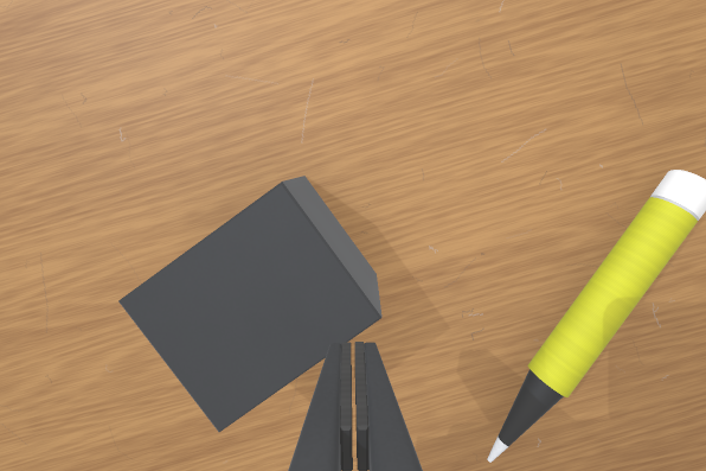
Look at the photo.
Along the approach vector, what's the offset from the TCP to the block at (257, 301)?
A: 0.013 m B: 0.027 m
B

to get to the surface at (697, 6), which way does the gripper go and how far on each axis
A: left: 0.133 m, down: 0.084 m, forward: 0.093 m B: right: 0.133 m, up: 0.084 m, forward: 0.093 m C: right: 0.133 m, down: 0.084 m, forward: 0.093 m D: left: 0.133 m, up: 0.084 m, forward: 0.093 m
B

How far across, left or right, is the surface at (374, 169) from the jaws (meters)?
Right: 0.010 m.

